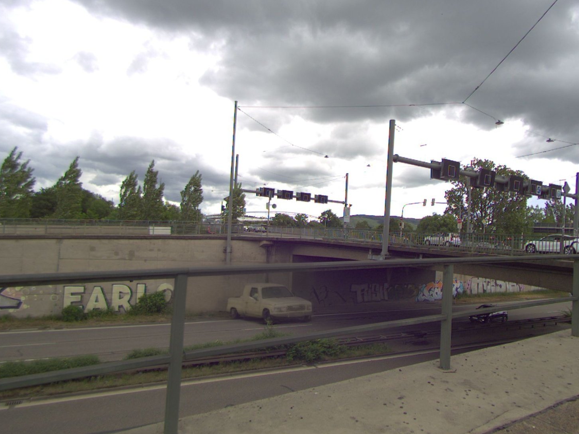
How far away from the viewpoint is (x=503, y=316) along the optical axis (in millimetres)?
32928

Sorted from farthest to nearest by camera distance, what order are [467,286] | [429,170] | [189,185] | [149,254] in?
[467,286] > [189,185] > [149,254] > [429,170]

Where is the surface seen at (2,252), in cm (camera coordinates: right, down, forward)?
(-1991, 237, 2750)

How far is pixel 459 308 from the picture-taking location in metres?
41.7

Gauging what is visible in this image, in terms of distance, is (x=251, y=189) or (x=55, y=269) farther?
(x=251, y=189)

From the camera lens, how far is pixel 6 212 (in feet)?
119

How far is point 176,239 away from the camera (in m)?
33.3

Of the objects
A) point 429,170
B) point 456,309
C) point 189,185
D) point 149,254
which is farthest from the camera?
point 189,185

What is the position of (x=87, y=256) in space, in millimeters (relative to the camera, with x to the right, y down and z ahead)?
(-15401, 2871, 30061)

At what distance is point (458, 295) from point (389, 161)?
108ft

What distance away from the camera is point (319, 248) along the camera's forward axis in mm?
34218

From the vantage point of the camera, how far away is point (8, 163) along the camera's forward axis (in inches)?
1421

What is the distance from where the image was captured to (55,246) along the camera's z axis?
2907 cm

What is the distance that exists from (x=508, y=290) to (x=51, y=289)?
58369 millimetres

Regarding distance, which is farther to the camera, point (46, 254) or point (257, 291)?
point (257, 291)

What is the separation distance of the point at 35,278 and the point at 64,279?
6.03ft

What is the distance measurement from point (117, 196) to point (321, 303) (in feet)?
78.7

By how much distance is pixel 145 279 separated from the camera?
105 feet

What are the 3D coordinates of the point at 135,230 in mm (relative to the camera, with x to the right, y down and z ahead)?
(-14825, 1286, 37778)

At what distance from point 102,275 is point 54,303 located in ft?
11.9

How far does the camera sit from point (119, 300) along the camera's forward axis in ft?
102

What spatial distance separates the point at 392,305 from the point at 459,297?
12991 mm

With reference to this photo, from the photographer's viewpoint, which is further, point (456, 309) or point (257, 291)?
point (456, 309)
